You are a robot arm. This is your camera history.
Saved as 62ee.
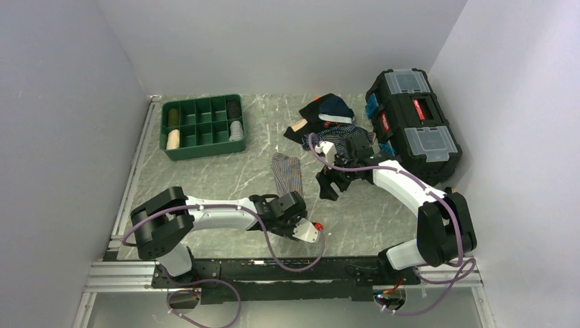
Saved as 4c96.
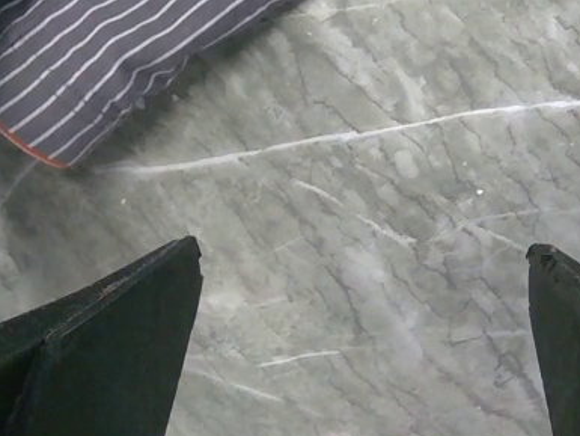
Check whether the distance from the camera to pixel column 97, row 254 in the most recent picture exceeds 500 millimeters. No.
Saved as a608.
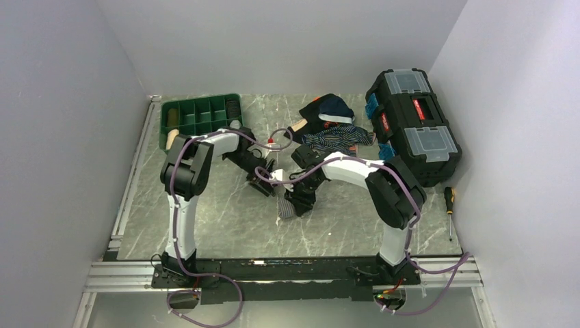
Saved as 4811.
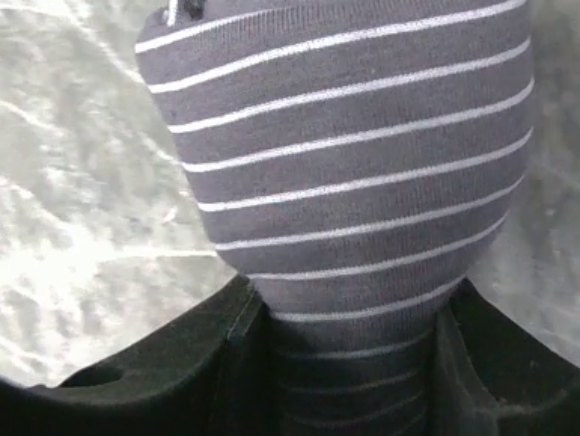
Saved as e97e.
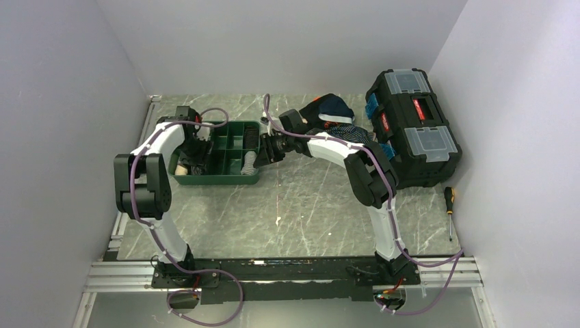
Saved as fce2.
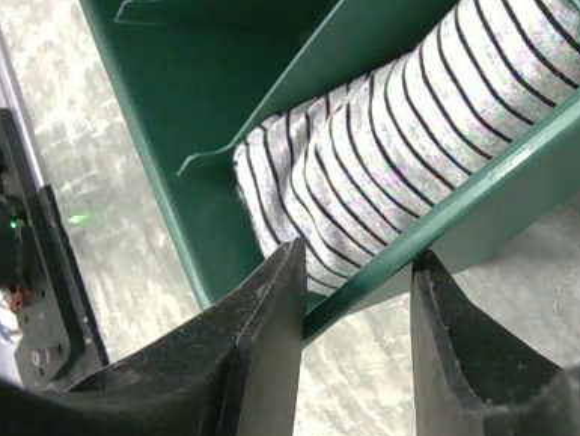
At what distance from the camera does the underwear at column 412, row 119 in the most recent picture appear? Around 151 millimeters.
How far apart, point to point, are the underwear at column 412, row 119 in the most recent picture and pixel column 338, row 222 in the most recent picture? Around 33 millimeters.
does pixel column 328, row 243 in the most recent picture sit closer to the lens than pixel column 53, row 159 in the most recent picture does Yes.
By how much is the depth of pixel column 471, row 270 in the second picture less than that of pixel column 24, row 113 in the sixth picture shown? 287 millimeters.
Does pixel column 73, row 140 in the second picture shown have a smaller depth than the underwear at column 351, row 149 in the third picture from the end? No.
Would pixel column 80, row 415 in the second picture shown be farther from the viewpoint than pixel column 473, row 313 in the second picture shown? No.
